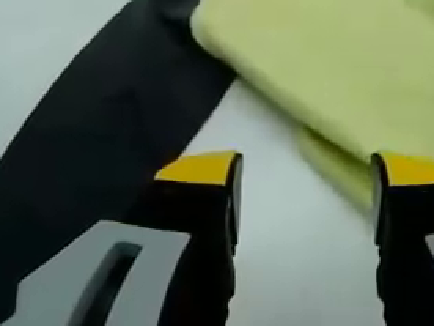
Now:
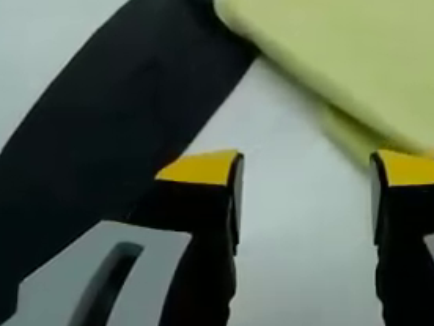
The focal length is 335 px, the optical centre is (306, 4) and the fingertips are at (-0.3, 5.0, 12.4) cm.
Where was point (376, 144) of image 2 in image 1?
[353, 164]
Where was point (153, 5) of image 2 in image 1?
[133, 25]
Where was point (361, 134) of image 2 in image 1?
[336, 155]
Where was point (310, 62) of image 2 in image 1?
[285, 84]
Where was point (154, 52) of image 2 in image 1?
[134, 75]
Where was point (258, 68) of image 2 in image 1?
[236, 90]
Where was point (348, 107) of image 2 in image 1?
[324, 130]
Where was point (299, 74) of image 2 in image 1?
[275, 97]
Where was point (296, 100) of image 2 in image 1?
[273, 122]
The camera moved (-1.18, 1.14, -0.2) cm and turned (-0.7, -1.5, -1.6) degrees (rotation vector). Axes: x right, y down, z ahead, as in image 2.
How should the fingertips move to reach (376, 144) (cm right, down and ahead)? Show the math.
Match in image 1: (353, 164)
Lens distortion: significant, but it mostly cancels in the depth
Corrected for the turn = (353, 164) rotated by (0.7, 1.5, 1.6) degrees = (357, 161)
Shift in x = 357 − 376 = -19 px
Pixels from centre = 357 − 306 = 51 px
Depth = (focal length × move right − pixels from centre × move ahead) / shift = (335 × (-1.18) − 51 × (-0.2)) / (-19) = (-395.3 − (-10.2)) / (-19) = -385.1 / (-19) = 20.3 cm
Right of the camera ≈ 4.6 cm
Down from the camera ≈ 9.2 cm
From the fingertips = (right, down, depth) − fingertips = (4.6, 9.2, 20.3) − (-0.3, 5.0, 12.4) = (4.9, 4.2, 7.9) cm
Would the fingertips close on that exact spot? no
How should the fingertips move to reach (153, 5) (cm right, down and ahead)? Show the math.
Match in image 1: (133, 25)
Lens distortion: too large to triangulate
Estimated depth ≈ 27.5 cm
Right of the camera ≈ -13.6 cm
Down from the camera ≈ 0.1 cm
From the fingertips = (right, down, depth) − fingertips = (-13.6, 0.1, 27.5) − (-0.3, 5.0, 12.4) = (-13.3, -4.9, 15.1) cm
Would the fingertips close on that exact spot? no
